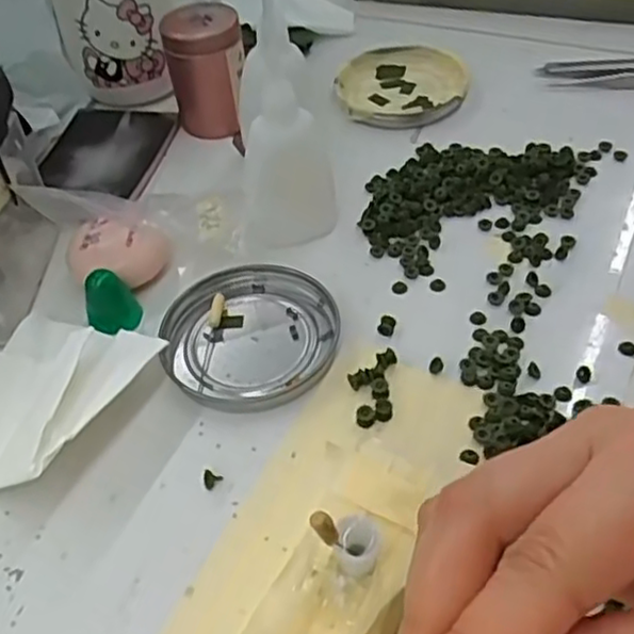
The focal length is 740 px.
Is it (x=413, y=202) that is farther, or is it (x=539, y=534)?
(x=413, y=202)

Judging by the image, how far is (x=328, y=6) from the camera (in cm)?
53.7

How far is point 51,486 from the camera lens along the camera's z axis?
0.956 ft

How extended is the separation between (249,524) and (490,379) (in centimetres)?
11.5

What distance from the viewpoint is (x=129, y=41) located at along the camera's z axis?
0.439 metres

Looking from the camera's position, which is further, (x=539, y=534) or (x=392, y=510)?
(x=392, y=510)

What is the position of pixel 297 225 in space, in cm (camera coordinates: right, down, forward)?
(-1.0, -4.6, 36.7)

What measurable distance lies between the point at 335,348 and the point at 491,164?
0.480 feet

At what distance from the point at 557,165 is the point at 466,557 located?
0.935 feet

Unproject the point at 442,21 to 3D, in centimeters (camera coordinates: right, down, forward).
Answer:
(8.9, -20.8, 52.3)

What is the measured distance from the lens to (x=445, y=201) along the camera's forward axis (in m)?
0.382

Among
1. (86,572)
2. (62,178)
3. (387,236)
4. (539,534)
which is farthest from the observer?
(62,178)

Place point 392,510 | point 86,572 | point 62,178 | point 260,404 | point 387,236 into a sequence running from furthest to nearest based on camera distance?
1. point 62,178
2. point 387,236
3. point 260,404
4. point 86,572
5. point 392,510

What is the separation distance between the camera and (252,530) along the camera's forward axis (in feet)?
0.896

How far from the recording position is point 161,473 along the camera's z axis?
0.293m

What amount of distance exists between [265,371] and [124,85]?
238 millimetres

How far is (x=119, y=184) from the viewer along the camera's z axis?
1.341 ft

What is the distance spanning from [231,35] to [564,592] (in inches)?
13.88

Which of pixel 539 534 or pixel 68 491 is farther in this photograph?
pixel 68 491

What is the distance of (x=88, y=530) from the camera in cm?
27.8

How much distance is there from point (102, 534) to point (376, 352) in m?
0.133

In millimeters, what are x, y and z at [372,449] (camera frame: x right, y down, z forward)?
(19, 46, 255)

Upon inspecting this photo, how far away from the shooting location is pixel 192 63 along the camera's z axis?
413mm
